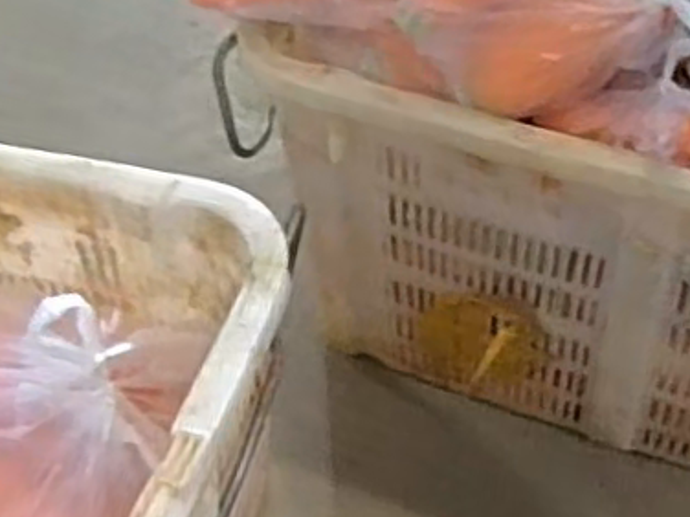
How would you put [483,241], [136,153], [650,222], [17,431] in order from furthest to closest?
[136,153], [483,241], [650,222], [17,431]

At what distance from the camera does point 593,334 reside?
0.799 meters

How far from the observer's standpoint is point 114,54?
143.9 cm

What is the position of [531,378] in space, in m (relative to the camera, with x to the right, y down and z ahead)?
(0.157, 0.101, 0.890)

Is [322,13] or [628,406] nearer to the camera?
[322,13]

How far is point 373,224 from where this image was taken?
838mm

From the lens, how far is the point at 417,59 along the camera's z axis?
28.50 inches

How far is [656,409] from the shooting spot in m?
0.851

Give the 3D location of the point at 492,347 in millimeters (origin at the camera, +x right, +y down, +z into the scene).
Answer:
(120, 72, 862)

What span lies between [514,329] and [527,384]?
0.073 metres

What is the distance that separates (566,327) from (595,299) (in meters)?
0.044

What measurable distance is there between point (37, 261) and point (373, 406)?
372mm

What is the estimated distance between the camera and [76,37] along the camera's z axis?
1.451 meters

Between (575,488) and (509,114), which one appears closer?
(509,114)

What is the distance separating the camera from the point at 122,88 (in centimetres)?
142.1

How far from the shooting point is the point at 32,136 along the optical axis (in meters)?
1.428

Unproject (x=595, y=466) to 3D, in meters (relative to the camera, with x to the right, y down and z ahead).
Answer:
(0.219, 0.182, 0.919)

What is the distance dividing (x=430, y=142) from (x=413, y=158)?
0.023m

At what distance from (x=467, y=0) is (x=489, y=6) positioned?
15mm

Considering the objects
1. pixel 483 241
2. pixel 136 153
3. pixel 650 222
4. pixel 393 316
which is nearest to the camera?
pixel 650 222

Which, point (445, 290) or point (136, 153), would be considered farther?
point (136, 153)

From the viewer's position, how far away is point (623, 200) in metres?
0.686

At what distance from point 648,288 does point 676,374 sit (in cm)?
9.9
